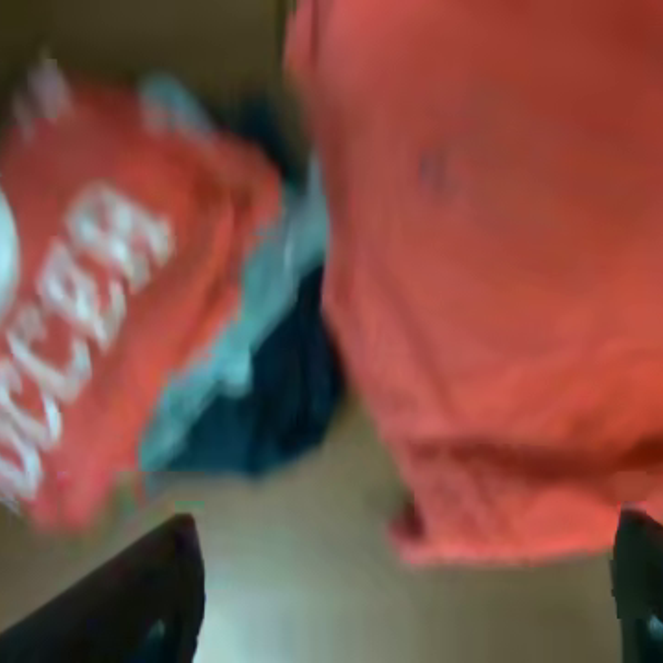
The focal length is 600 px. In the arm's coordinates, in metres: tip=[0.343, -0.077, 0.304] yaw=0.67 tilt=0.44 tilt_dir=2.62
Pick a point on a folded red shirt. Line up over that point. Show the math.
Folded red shirt: pixel (63, 350)
Where the gripper would land: (491, 362)
Offset right in the image ≈ -0.240 m
Offset up in the image ≈ 0.009 m
Image right, in the arm's axes = (cos(yaw), sin(yaw)) = (cos(0.67), sin(0.67)) = (0.784, 0.621)
Image up, in the arm's axes = (-sin(yaw), cos(yaw)) = (-0.621, 0.784)
Move = offset right × image right + offset up × image up = -0.240 × (0.784, 0.621) + 0.009 × (-0.621, 0.784) = (-0.194, -0.142) m
New position = tip + move = (0.343, -0.077) + (-0.194, -0.142) = (0.149, -0.219) m
Length of the move = √((-0.194)² + (-0.142)²) = 0.240 m
Lined up before the move (within 0.02 m)? 0.240 ≥ 0.02, so no
